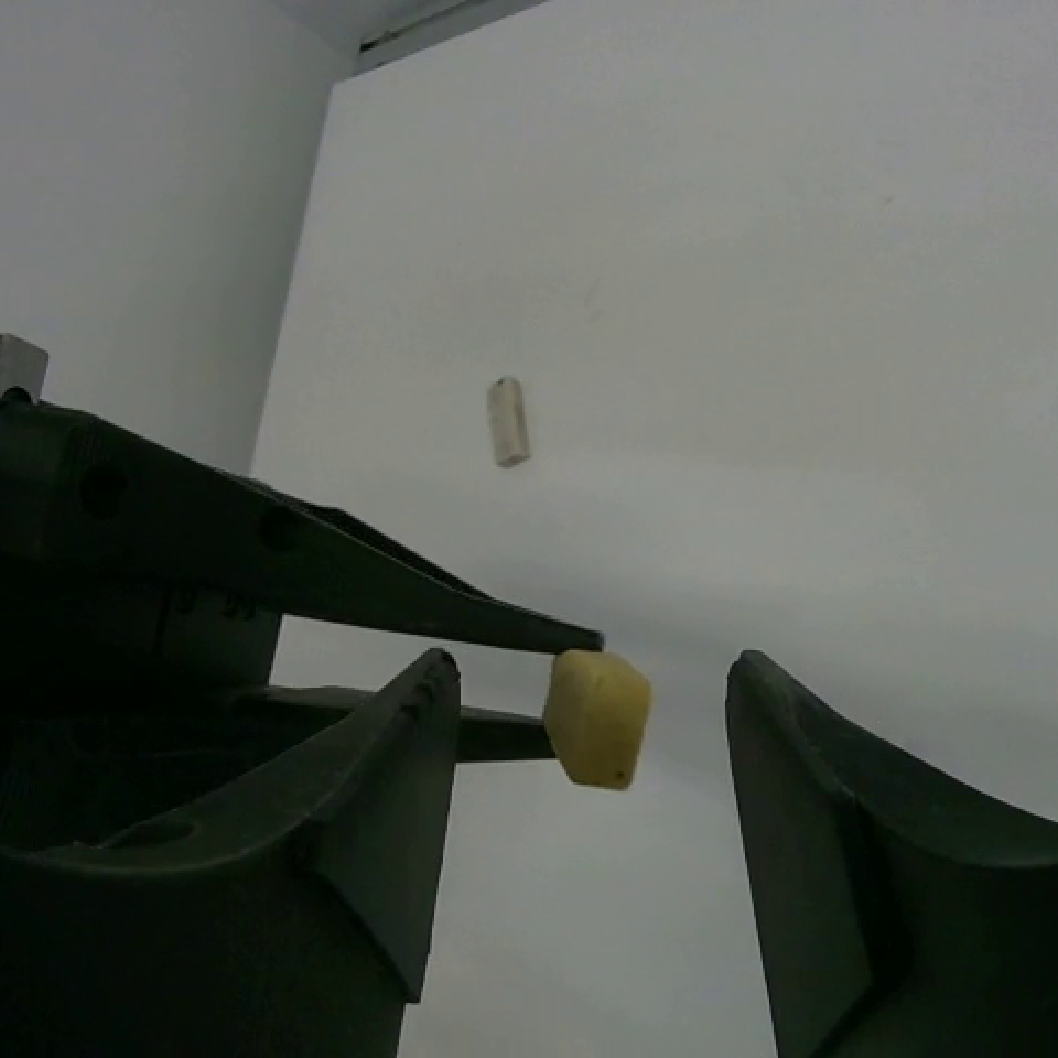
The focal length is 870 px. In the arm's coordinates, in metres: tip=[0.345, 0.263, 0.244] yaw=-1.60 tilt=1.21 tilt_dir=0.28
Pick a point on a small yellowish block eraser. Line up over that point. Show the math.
Small yellowish block eraser: at (600, 695)
Going straight down, the gripper lands at: (1001, 720)
Gap right in the picture ≈ -0.009 m
Gap up in the picture ≈ -0.003 m
Picture right, in the arm's axes = (cos(yaw), sin(yaw)) = (cos(-1.60), sin(-1.60)) = (-0.029, -1.000)
Picture up, in the arm's axes = (-sin(yaw), cos(yaw)) = (1.000, -0.029)
Move = gap right × picture right + gap up × picture up = -0.009 × (-0.029, -1.000) + (-0.003) × (1.000, -0.029) = (-0.003, 0.009) m
Goal = tip + move = (0.345, 0.263) + (-0.003, 0.009) = (0.342, 0.272) m
Length of the move = √((-0.003)² + 0.009²) = 0.009 m
Lined up already (within 0.02 m)? 0.009 < 0.02, so yes
